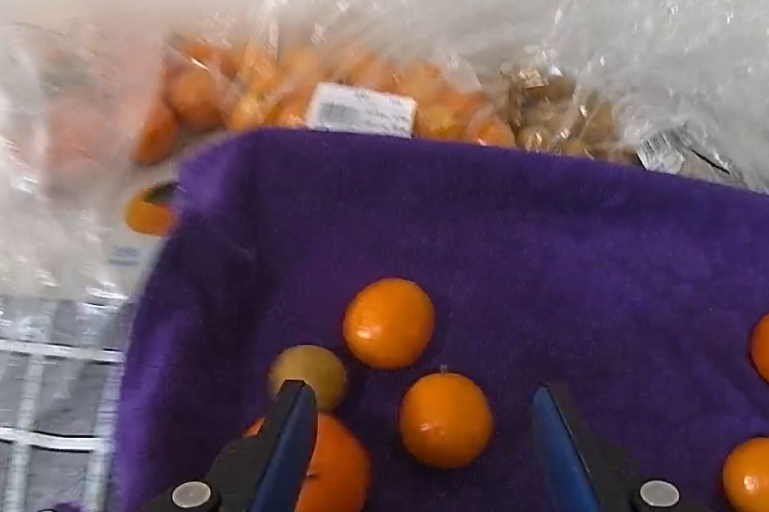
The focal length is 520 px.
> Ignore everything else; how wide is the small orange at (447, 418) in cm? Round it.
3 cm
> Which is the more faraway one, the larger orange at (326, 477) or the small orange at (447, 418)?
Options: the larger orange | the small orange
the small orange
> What's the length of the vector from the larger orange at (326, 477) to the purple towel at (560, 232)?
Options: 18 cm | 10 cm
18 cm
